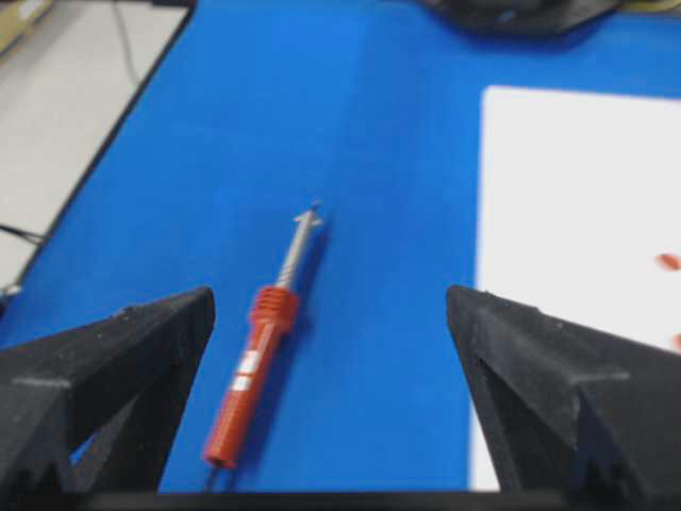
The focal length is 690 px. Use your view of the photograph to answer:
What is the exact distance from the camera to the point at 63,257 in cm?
45.8

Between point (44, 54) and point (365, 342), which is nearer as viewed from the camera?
point (365, 342)

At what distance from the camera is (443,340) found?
1.306 ft

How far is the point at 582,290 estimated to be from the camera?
1.316ft

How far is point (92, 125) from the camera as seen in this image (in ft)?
1.836

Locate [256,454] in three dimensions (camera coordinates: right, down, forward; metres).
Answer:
(-0.041, 0.097, 0.356)

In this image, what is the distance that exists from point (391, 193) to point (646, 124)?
19.3 cm

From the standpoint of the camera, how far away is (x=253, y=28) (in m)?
0.634

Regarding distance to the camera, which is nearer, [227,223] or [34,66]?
[227,223]

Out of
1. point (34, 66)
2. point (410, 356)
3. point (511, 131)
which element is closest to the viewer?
point (410, 356)

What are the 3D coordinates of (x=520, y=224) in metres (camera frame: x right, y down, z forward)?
(0.118, -0.026, 0.443)

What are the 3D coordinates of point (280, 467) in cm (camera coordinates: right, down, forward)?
(-2.9, 10.3, 35.3)

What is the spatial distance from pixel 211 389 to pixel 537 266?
0.673 ft

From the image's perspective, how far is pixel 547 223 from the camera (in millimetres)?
438

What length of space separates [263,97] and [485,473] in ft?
1.144

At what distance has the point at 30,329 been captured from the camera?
0.418 metres

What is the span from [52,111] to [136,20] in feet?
0.485

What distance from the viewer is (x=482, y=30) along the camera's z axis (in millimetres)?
561

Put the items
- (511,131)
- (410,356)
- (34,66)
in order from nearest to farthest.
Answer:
1. (410,356)
2. (511,131)
3. (34,66)

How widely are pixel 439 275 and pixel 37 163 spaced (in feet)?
1.053

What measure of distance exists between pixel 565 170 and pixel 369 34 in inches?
9.24

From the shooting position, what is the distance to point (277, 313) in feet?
1.237

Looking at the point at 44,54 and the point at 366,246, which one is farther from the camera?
the point at 44,54
